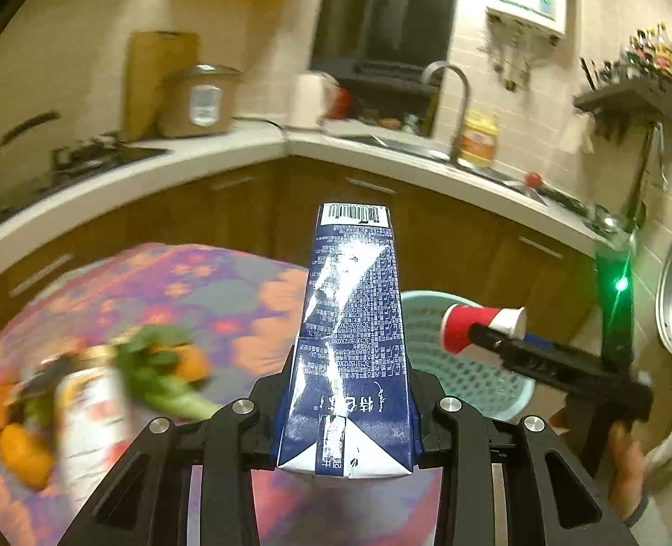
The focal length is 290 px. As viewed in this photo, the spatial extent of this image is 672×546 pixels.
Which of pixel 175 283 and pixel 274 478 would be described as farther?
pixel 175 283

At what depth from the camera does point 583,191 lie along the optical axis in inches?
30.34

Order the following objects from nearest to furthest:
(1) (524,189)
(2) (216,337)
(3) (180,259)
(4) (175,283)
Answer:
1. (2) (216,337)
2. (4) (175,283)
3. (3) (180,259)
4. (1) (524,189)

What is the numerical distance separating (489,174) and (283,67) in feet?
3.438

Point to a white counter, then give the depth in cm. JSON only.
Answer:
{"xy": [395, 156], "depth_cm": 73.9}

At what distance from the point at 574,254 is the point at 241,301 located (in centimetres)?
80.0

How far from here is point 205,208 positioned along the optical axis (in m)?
0.618

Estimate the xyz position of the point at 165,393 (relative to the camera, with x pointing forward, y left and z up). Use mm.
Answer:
(186, 140, -96)

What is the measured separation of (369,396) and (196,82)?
928 mm

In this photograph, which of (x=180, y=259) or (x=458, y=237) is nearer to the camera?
(x=180, y=259)

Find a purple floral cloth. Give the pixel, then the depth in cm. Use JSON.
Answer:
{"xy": [210, 290], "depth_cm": 33.4}

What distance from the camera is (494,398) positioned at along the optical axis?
39.9cm

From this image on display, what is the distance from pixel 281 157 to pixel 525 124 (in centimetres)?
101.4

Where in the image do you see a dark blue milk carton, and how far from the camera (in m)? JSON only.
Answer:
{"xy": [351, 346], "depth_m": 0.091}

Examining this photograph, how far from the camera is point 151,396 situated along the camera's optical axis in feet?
0.599

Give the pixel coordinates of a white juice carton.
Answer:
(94, 415)

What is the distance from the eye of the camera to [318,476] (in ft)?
0.205

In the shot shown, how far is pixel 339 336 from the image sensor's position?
94mm

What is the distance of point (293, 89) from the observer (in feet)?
2.984

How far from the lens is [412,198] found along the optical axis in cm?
73.6

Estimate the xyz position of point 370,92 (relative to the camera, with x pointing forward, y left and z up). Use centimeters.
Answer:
(120.4, -15.8, 90.0)

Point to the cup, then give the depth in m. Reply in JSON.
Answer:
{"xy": [462, 324], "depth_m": 0.224}
